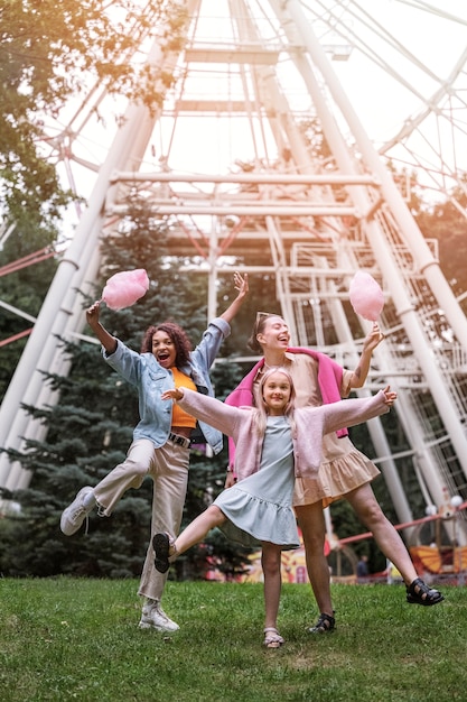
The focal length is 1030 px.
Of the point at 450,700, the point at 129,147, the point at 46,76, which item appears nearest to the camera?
the point at 450,700

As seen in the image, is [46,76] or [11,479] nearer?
[46,76]

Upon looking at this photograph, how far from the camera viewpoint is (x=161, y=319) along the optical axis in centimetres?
1564

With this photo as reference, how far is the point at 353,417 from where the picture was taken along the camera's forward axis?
17.2 ft

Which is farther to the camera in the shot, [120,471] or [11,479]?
[11,479]

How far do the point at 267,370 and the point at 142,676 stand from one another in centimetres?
191

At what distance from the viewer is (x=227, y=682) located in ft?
14.1

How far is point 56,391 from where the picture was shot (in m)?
16.7

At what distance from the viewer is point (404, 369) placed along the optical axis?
20.1 meters

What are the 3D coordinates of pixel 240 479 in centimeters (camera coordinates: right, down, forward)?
(3, 66, 529)

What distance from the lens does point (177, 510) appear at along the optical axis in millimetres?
5934

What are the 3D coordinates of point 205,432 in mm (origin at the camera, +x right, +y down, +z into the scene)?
(-165, 478, 6043)

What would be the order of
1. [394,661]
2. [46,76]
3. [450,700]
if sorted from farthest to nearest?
1. [46,76]
2. [394,661]
3. [450,700]

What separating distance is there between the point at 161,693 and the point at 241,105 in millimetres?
19915

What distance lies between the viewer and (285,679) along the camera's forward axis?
14.3ft

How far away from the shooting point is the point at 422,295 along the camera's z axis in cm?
2239

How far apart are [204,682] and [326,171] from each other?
742 inches

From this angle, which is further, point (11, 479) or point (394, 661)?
point (11, 479)

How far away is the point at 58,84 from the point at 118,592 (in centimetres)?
460

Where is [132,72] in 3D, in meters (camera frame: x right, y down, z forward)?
(-0.94, -2.59, 9.55)

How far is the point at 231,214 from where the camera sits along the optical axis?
714 inches

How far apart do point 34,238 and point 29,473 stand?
12.8 m

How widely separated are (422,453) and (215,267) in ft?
17.3
